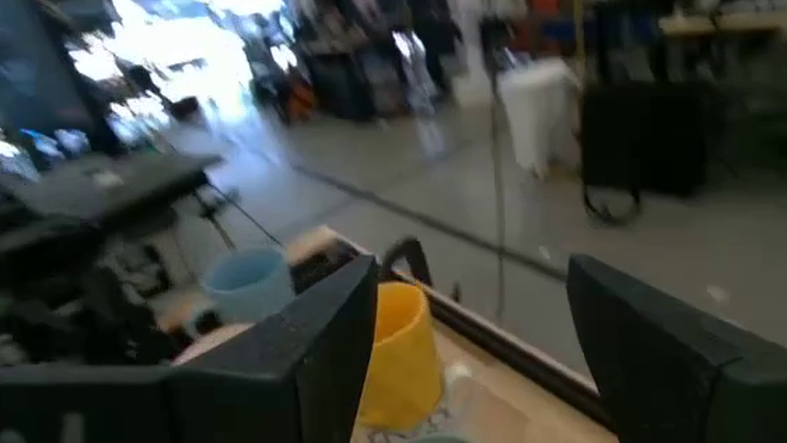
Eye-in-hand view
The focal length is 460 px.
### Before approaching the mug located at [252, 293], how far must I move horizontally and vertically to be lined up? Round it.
Needs 8 inches to the left and 8 inches down to point at the mug located at [252, 293].

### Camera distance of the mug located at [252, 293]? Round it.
18 inches, roughly.

